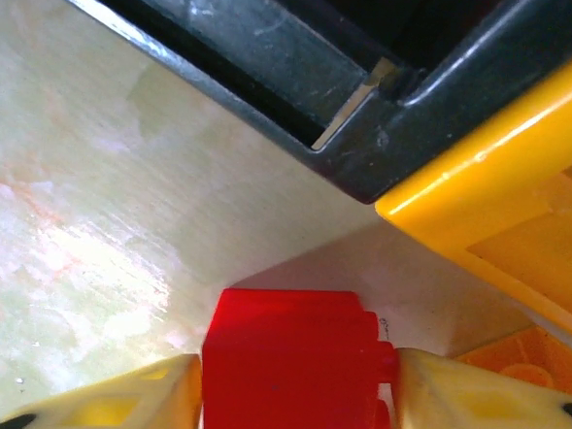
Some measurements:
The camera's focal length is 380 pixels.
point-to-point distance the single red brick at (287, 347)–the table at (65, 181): 0.074 m.
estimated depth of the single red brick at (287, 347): 0.079 m.
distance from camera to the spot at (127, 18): 0.063 m.
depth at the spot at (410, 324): 0.112 m.
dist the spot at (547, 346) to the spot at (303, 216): 0.079 m.
